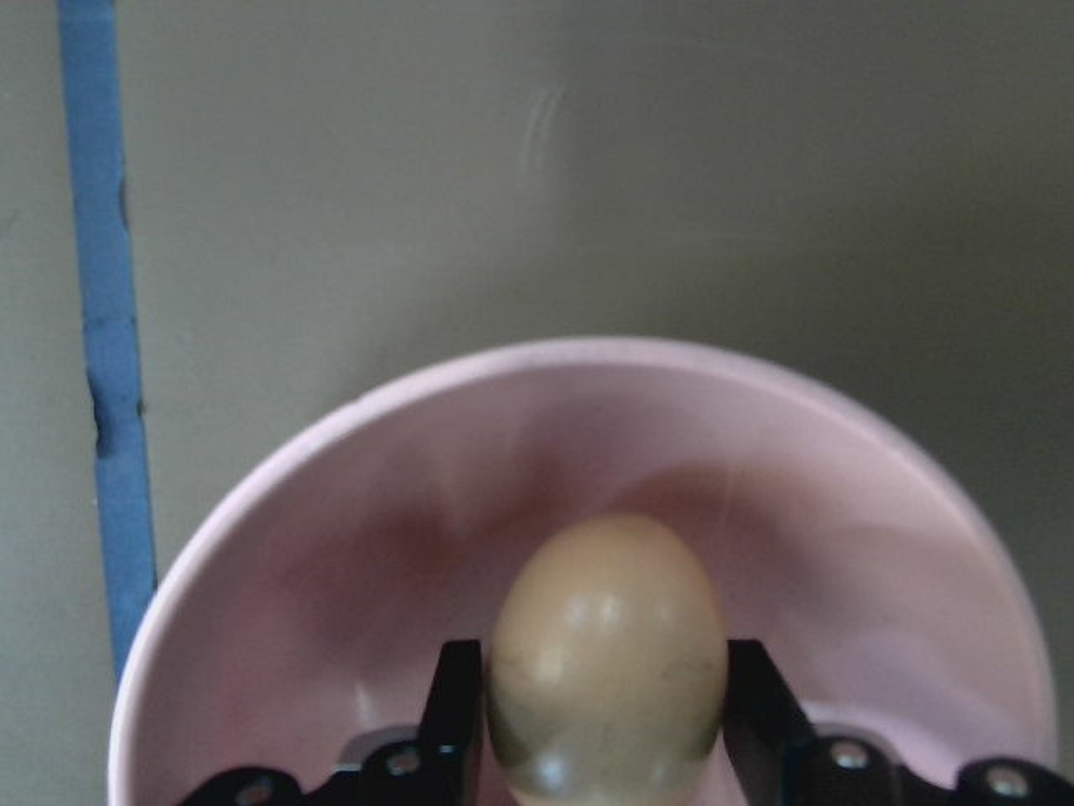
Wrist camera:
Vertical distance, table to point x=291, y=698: 2.6 cm
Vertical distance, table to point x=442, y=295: 0.0 cm
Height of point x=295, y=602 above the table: 3.1 cm
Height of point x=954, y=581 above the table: 4.6 cm
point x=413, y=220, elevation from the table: 0.0 cm
